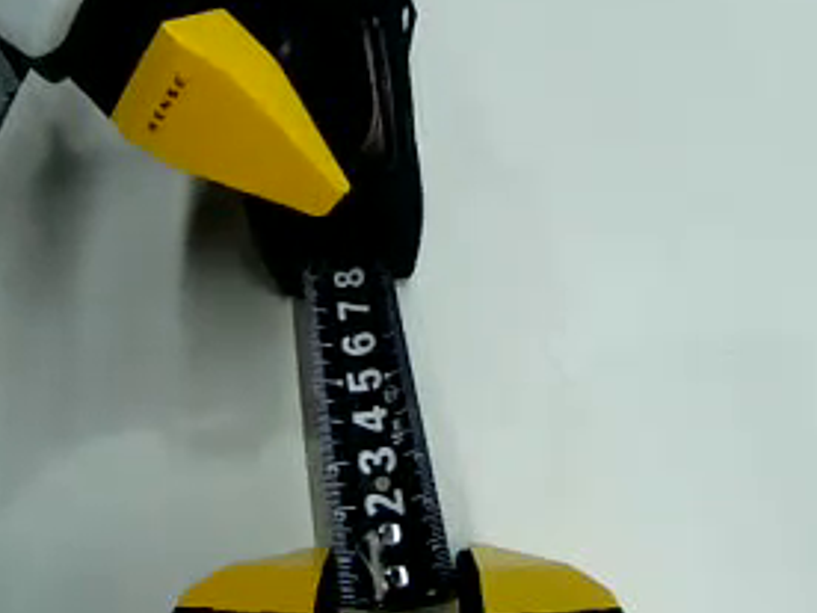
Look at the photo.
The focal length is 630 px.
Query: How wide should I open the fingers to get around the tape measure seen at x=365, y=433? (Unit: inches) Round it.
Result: ~1 in
